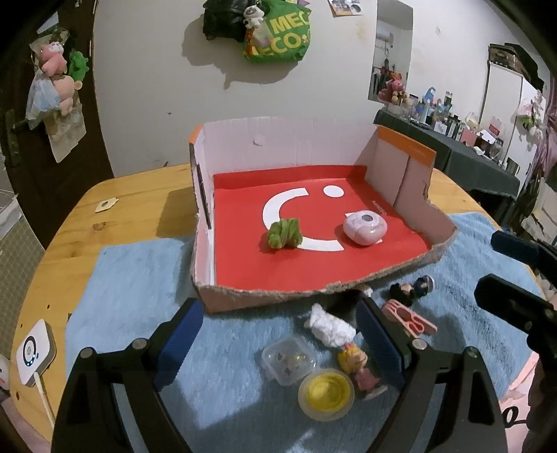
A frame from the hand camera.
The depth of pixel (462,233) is 26.4 cm.
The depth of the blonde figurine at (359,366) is 13.0 cm.
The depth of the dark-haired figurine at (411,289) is 17.4 cm.
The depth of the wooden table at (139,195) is 32.3 cm.
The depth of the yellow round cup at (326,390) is 12.1 cm.
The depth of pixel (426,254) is 15.9 cm.
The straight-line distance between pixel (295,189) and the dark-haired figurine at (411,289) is 22.0 cm.
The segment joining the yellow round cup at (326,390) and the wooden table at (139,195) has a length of 39.8 cm.
